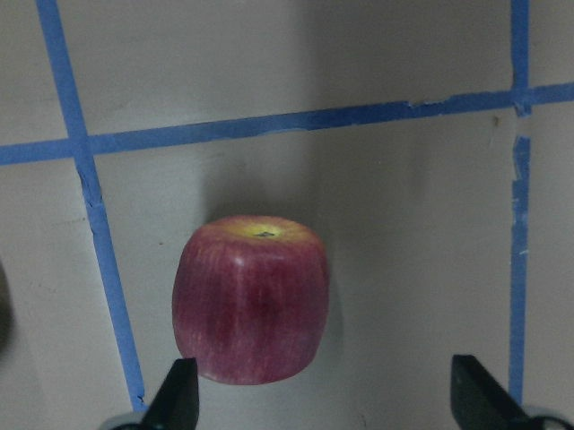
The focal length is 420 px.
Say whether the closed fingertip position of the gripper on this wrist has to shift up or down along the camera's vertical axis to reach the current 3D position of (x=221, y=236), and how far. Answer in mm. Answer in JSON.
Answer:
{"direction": "up", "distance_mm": 48}

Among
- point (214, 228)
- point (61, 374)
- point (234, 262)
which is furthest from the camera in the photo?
point (61, 374)

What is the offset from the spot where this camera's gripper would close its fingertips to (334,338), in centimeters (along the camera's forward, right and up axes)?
(9.6, 1.6, -1.8)

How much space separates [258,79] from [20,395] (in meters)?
0.236

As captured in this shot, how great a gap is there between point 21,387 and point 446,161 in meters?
0.284

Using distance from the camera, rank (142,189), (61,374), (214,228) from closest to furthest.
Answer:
1. (214,228)
2. (142,189)
3. (61,374)

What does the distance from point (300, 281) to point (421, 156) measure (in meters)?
0.107

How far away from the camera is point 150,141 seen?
8.64 inches

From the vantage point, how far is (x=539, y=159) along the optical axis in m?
0.237

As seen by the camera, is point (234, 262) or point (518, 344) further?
point (518, 344)

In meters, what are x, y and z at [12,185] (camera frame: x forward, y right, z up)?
(0.220, -0.147, 0.016)

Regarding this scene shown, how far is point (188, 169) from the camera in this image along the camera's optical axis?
22.5 centimetres

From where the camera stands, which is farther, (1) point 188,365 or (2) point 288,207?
(2) point 288,207

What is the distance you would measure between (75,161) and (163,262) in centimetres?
7.1

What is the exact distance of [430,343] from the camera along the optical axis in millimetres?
262

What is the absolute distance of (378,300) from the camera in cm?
25.2

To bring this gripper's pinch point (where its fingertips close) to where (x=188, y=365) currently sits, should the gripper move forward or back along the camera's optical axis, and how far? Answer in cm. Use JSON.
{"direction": "back", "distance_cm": 2.1}

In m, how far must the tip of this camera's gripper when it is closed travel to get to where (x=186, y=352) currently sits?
0.061

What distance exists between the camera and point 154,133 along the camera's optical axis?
219mm

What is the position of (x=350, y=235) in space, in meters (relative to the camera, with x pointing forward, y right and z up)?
(0.240, 0.035, -0.011)

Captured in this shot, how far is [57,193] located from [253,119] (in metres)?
0.112

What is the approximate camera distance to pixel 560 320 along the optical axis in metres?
0.264

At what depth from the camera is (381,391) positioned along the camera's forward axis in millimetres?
268

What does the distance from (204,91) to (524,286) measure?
221 millimetres

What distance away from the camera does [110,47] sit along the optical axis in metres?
0.207

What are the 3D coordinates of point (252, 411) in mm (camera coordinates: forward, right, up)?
(265, -24, -125)
